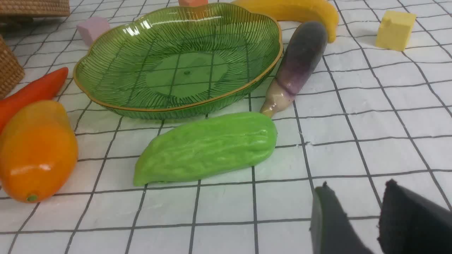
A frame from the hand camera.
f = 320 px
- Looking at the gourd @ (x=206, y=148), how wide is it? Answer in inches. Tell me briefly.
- Width-wise, the gourd @ (x=206, y=148) comes in at 1.9 inches.
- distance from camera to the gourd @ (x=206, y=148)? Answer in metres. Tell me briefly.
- Along the camera's viewing axis, the gourd @ (x=206, y=148) is 0.257 metres out.
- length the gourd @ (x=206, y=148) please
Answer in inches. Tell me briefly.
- From one end to the other, the gourd @ (x=206, y=148) is roughly 4.8 inches.
